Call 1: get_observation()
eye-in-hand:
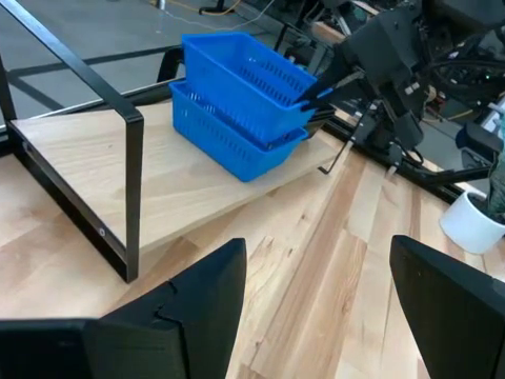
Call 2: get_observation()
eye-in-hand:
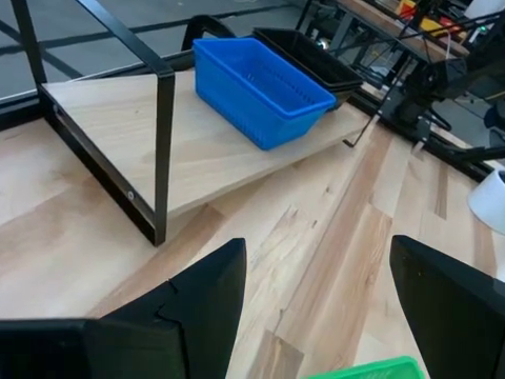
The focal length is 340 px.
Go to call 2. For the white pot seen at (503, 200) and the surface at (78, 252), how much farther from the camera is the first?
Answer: Estimated 0.25 m.
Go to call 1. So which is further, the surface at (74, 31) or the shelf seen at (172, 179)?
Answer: The farther one is the surface at (74, 31).
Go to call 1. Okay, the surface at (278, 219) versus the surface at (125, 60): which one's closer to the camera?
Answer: Going with the surface at (278, 219).
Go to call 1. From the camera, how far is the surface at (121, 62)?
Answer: About 2.38 m.
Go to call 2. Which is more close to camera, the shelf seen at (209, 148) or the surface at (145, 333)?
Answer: Pretty sure it's the surface at (145, 333).
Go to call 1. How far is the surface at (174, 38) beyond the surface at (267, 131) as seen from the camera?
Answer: Estimated 2.69 m.
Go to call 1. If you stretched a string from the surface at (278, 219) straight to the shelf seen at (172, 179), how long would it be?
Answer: Around 0.16 m, point to point.
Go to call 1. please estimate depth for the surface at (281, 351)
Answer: Roughly 0.32 m from the viewpoint.
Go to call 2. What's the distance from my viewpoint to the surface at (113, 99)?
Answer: It's roughly 0.38 m from the lens.
